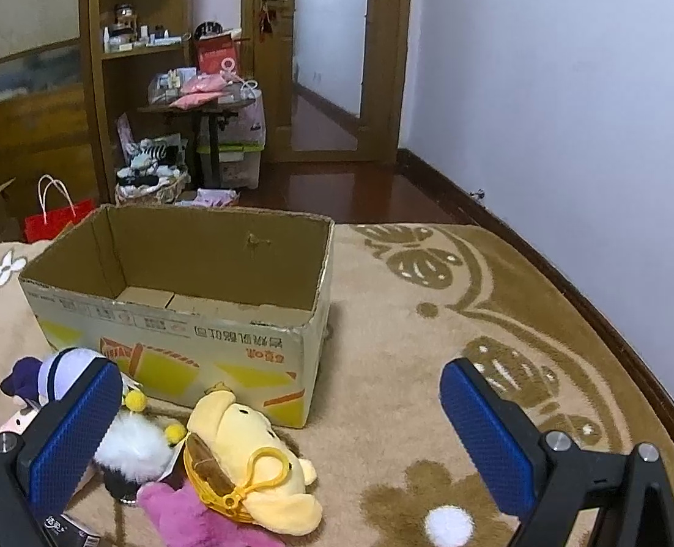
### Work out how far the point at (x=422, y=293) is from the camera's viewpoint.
43 centimeters.

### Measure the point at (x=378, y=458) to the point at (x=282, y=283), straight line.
19 centimeters.

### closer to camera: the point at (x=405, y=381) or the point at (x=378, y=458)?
The point at (x=378, y=458).

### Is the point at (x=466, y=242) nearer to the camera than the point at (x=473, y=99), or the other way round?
The point at (x=466, y=242).

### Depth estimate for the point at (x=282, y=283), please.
37 centimeters.

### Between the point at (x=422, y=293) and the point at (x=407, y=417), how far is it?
17 centimeters.

